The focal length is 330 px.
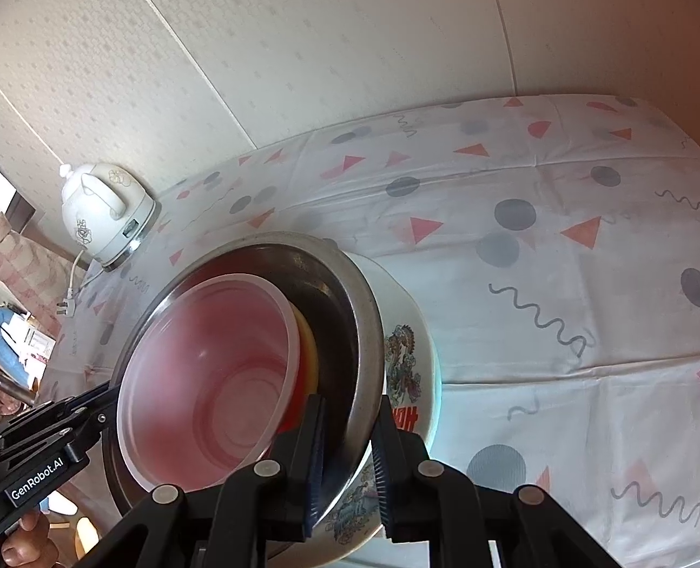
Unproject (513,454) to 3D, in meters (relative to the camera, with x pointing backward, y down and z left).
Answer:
(-0.134, 0.082, -0.082)

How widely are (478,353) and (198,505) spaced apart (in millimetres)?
156

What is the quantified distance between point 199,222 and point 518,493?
43.2cm

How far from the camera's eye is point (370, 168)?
1.043 ft

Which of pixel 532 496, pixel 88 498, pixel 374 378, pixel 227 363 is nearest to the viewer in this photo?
pixel 532 496

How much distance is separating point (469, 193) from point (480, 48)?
250 millimetres

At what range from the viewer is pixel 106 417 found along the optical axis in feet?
0.454

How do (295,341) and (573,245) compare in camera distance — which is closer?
(295,341)

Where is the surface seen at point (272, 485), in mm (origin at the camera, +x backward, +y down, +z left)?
(-68, 48, 19)

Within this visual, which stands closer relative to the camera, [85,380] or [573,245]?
[573,245]

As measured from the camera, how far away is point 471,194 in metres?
0.247

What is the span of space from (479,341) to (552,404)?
0.056 metres

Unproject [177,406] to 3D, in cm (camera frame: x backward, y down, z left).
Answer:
(-16.3, 6.8, 10.0)

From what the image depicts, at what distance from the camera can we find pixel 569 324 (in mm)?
160

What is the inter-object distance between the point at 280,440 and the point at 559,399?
13.9cm

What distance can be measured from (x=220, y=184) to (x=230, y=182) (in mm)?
24

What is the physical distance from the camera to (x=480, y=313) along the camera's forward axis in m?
0.187

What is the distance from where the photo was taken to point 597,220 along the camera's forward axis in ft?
0.617

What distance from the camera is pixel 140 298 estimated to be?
359 millimetres

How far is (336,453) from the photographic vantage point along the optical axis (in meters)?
0.097

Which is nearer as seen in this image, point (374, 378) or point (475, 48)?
point (374, 378)

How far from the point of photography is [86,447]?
10.7 centimetres

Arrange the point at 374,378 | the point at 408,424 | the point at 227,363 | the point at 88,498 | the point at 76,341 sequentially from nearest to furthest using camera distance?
the point at 374,378 < the point at 408,424 < the point at 227,363 < the point at 88,498 < the point at 76,341
